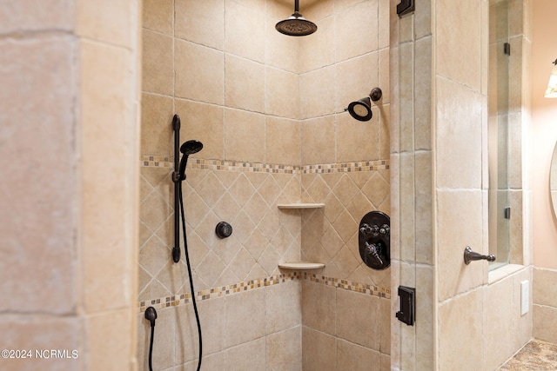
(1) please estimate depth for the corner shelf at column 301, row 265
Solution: The distance from the camera to the corner shelf at column 301, row 265 is 2.14 m.
